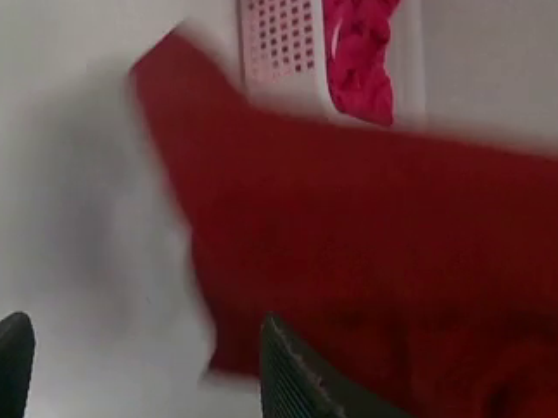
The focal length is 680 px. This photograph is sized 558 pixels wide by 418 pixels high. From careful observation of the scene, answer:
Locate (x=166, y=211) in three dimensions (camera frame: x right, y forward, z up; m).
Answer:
(-0.094, 0.564, -0.002)

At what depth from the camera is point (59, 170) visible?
1.522 feet

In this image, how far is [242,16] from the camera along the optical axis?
26.51 inches

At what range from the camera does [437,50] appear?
872mm

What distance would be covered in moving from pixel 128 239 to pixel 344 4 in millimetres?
343

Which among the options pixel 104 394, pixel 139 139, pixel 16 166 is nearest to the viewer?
pixel 16 166

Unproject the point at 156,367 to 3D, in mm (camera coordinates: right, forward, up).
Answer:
(-99, 537, -128)

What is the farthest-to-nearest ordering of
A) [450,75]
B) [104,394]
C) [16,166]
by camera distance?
1. [450,75]
2. [104,394]
3. [16,166]

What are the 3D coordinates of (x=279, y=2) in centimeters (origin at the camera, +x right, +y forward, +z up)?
(-0.2, 63.5, 18.7)

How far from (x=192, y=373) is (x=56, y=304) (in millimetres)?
168

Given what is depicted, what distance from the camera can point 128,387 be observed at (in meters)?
0.51

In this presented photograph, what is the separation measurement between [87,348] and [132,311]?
5.5 centimetres

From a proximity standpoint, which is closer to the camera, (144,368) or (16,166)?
(16,166)

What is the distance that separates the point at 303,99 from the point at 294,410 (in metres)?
0.53

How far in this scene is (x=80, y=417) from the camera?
1.514ft

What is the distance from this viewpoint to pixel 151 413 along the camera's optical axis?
20.73 inches

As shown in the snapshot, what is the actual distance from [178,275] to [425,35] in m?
0.48

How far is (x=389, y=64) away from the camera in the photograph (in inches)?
32.31

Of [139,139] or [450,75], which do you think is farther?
[450,75]

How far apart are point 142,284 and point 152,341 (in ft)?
0.16

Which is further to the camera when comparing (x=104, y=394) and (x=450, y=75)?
(x=450, y=75)

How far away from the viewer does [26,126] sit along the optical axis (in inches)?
17.32

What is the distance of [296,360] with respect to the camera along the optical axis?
0.376 ft
